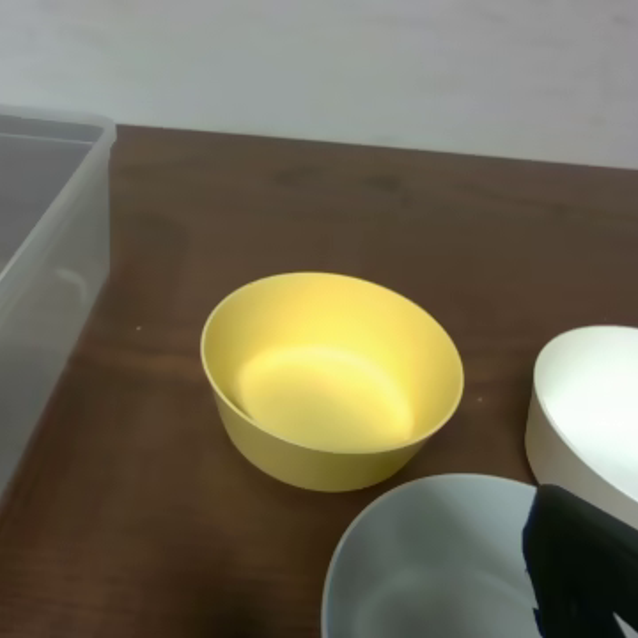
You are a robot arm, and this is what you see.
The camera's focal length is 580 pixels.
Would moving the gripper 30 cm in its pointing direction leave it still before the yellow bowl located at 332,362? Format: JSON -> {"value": false}
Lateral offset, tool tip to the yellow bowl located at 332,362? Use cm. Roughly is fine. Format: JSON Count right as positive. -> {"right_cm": 5}
